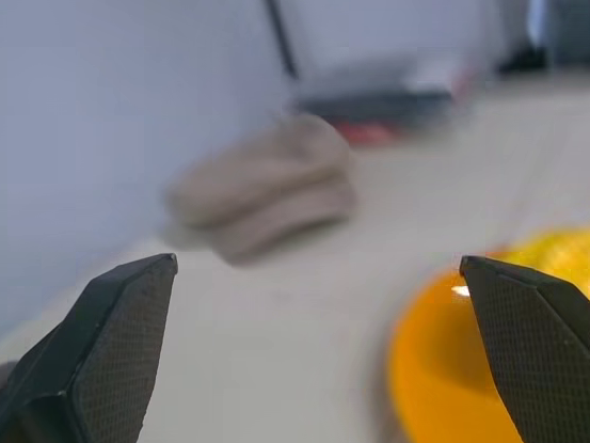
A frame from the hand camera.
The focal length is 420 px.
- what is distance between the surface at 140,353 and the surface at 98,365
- Just about 0.016m.
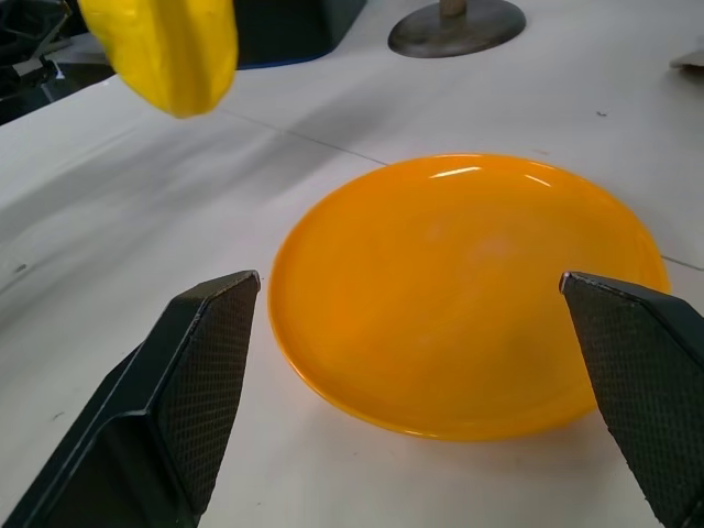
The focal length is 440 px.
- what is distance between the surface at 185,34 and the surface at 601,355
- Just about 0.204m.
